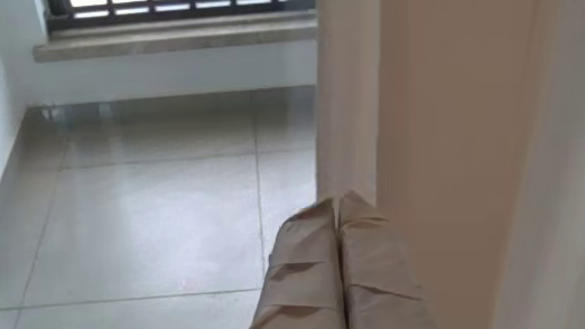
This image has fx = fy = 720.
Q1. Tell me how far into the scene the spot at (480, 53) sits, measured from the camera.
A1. 0.371 metres

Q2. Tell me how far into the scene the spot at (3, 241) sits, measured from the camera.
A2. 1.690 metres

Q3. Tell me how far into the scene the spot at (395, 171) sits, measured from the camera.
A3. 0.406 metres

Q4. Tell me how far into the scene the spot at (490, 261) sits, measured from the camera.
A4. 0.450 metres

